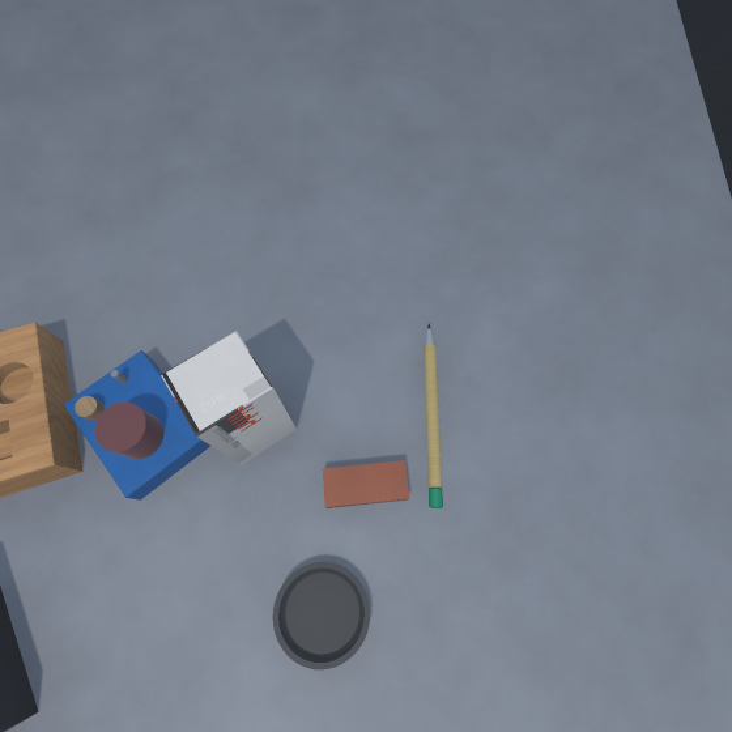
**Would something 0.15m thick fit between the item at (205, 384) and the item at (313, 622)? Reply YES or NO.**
NO

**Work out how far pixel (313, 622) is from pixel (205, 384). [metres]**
0.16

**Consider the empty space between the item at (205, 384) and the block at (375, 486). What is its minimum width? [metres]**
0.03

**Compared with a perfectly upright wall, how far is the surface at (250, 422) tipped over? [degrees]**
0

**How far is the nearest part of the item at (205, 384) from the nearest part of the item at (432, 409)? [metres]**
0.09

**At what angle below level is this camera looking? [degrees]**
71

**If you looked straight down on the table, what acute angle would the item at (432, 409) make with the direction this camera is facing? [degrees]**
2

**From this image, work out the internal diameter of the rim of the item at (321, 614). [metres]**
0.05

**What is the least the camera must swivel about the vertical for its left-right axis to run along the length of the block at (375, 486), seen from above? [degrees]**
6

